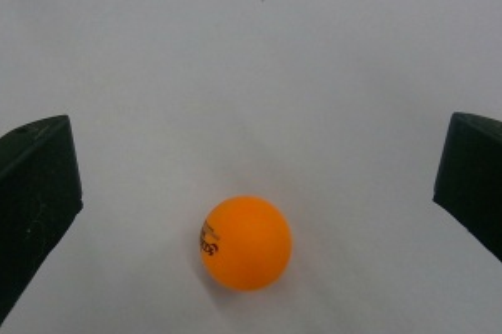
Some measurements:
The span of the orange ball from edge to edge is 3.9 centimetres.
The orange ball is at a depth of 14.3 centimetres.
